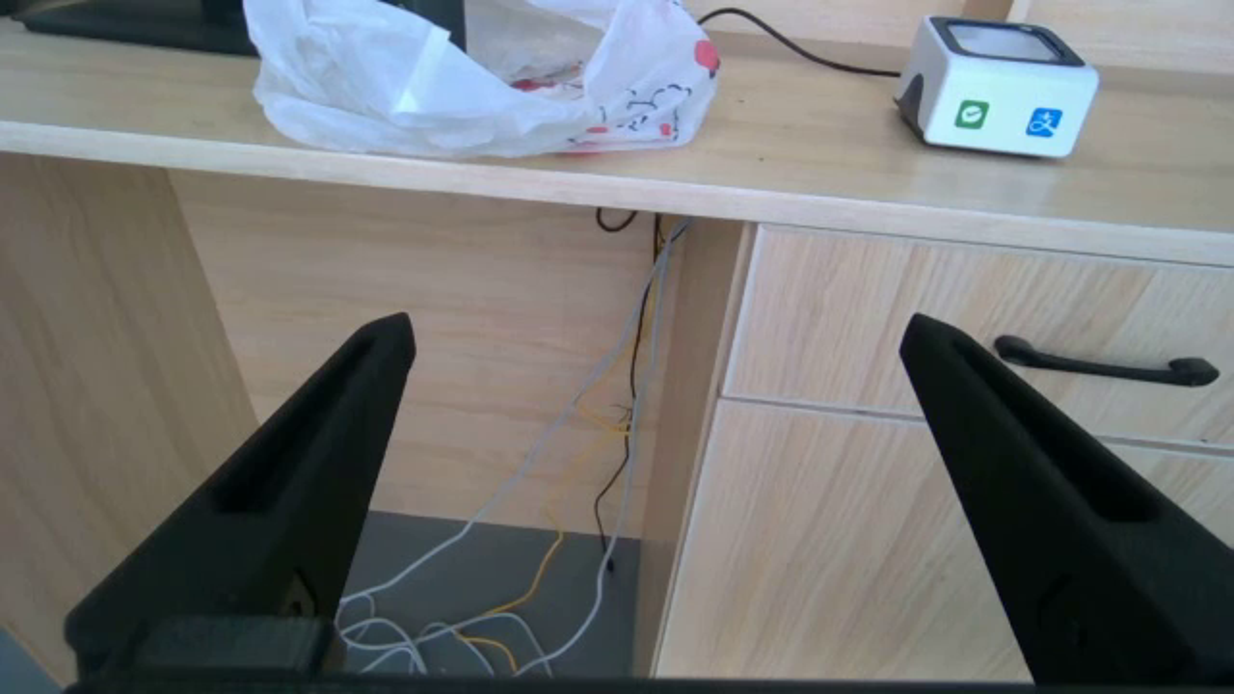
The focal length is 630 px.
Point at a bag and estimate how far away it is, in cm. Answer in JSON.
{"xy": [482, 78], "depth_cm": 25.6}
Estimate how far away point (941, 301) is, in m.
0.364
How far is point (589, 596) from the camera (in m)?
1.118
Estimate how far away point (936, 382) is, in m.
0.121
